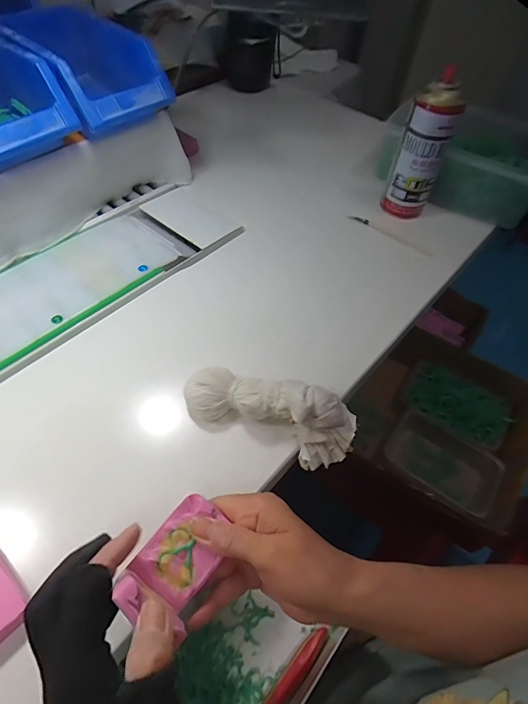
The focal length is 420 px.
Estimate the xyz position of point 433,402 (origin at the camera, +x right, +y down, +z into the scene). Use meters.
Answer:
(0.282, 0.084, 0.702)

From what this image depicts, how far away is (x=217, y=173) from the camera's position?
750 millimetres

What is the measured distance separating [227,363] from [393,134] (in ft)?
1.571

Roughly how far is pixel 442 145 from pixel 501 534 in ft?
1.649

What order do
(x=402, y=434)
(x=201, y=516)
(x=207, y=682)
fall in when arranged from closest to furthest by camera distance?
(x=201, y=516) → (x=207, y=682) → (x=402, y=434)

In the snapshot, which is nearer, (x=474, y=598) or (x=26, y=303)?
(x=474, y=598)

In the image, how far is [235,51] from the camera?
868 mm

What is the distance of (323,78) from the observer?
1.052 meters

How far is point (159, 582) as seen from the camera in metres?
0.274

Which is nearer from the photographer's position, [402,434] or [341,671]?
[341,671]

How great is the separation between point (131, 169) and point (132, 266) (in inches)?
7.05

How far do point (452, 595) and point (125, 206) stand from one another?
0.580m

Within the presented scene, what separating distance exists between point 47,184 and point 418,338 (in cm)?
60.3

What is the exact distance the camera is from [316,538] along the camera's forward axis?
0.276 metres

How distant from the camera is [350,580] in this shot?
26.3cm

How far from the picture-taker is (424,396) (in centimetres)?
70.6

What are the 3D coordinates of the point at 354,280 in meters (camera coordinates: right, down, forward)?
(0.151, -0.120, 0.707)

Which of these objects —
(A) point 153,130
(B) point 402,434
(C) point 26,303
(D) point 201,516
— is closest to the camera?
(D) point 201,516

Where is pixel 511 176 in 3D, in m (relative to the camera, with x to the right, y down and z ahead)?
(0.333, -0.237, 0.567)

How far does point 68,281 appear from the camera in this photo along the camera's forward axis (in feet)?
1.574

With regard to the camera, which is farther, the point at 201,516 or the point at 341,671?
the point at 341,671

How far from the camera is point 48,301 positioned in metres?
0.461

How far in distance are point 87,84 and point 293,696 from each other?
72.4 cm
